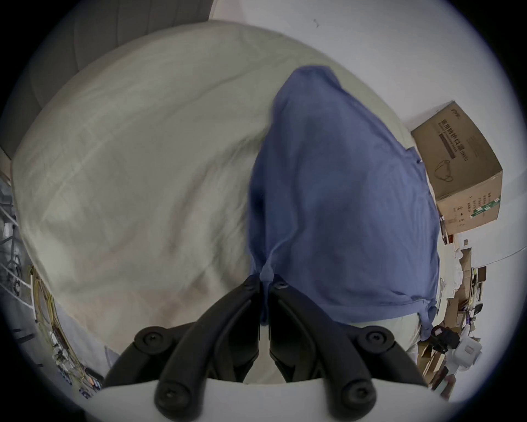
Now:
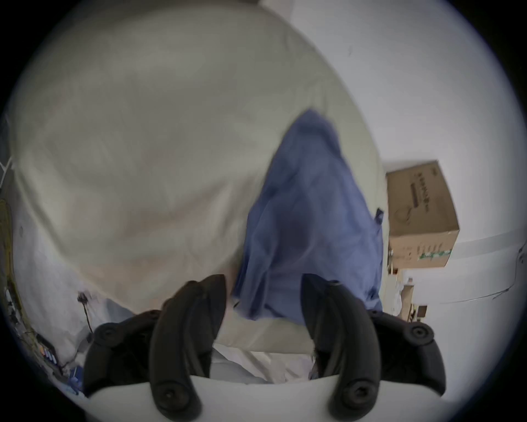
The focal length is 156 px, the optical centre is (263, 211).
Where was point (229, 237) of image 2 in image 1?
[194, 278]
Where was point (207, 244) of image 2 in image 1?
[165, 293]
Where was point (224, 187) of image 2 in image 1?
[171, 207]
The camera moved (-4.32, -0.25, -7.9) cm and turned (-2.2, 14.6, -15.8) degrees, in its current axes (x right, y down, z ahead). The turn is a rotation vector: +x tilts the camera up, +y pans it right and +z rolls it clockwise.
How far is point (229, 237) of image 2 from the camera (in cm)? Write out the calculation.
In image 1: (194, 278)
Lens distortion: too large to triangulate
Depth ≈ 15.7 cm
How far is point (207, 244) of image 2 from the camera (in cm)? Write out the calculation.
In image 1: (165, 293)
Lens distortion: too large to triangulate
Depth ≈ 14.2 cm
